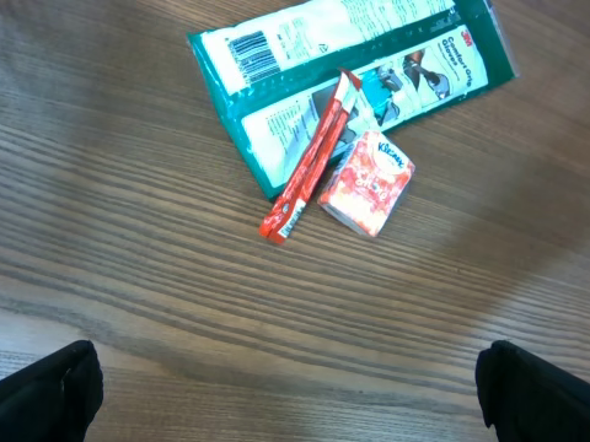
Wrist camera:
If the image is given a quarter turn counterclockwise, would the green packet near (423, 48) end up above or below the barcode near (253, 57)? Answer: Above.
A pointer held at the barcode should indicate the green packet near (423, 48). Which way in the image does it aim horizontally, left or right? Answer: Right.
